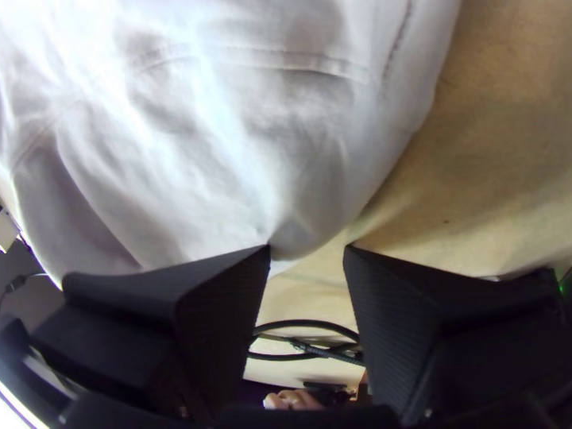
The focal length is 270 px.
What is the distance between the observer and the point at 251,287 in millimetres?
87

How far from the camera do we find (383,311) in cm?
6.7

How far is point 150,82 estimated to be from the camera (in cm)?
7.3

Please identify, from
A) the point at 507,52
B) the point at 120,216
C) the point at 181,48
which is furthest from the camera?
the point at 120,216

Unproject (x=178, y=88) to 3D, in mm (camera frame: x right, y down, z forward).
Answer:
(-34, -38, 74)

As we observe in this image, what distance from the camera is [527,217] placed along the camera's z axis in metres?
0.08

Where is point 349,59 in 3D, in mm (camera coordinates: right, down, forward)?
(15, -38, 58)

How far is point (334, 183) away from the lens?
87 millimetres

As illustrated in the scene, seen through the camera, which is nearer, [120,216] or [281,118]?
[281,118]

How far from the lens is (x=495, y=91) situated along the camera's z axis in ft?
0.17

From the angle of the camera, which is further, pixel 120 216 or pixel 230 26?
pixel 120 216

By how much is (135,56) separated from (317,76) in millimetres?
60

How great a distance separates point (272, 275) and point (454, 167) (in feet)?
0.33

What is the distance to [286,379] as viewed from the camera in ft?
1.37

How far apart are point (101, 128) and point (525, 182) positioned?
0.553 feet

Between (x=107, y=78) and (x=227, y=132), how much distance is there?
54 mm

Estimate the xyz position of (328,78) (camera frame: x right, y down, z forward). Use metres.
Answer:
(0.011, -0.035, 0.063)

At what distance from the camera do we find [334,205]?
0.09 metres

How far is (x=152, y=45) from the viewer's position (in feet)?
0.21

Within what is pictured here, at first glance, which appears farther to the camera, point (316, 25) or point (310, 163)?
point (310, 163)

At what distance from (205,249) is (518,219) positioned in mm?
143

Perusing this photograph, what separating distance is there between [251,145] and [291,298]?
10.5 cm

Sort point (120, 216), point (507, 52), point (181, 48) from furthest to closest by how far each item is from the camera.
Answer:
point (120, 216) > point (181, 48) > point (507, 52)
